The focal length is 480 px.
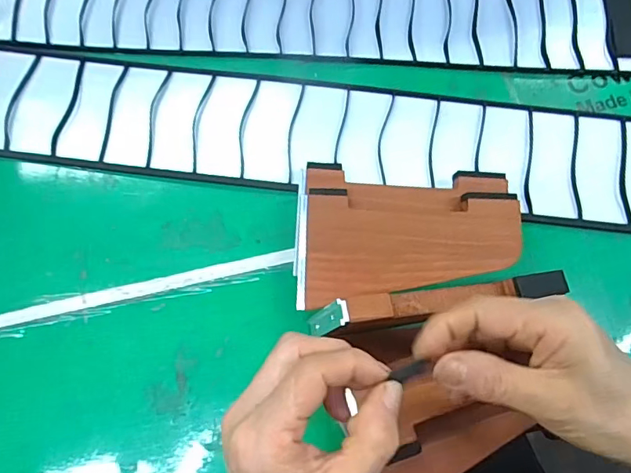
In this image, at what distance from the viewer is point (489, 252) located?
33.5 centimetres

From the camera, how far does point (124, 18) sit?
414mm

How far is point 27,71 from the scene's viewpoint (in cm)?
40.1

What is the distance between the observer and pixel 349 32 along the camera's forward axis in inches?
16.13

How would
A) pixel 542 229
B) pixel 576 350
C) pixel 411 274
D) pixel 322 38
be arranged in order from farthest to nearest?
pixel 322 38 > pixel 542 229 > pixel 411 274 > pixel 576 350

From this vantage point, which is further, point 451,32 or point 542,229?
point 451,32

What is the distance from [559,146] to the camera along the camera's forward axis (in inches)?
15.04

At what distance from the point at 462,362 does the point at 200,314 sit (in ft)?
0.641

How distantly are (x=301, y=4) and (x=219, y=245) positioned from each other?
22.3 cm

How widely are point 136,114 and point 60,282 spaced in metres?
0.142

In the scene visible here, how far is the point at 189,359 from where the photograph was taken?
34.0 cm

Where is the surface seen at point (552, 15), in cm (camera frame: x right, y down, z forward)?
(20.7, -19.3, 41.6)

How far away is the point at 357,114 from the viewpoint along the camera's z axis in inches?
15.28

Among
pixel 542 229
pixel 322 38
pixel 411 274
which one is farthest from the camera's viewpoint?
pixel 322 38

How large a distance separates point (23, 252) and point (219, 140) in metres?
0.167

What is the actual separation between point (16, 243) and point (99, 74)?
5.93 inches

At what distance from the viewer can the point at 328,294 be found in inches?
12.86

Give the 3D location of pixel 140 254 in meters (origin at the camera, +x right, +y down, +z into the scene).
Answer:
(-0.130, 0.013, 0.363)

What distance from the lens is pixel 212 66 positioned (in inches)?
15.86

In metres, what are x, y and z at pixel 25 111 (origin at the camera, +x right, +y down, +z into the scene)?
(-0.235, -0.101, 0.391)

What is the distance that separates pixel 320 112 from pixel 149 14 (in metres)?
0.176

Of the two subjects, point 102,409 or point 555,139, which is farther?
point 555,139

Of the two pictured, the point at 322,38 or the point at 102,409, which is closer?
the point at 102,409
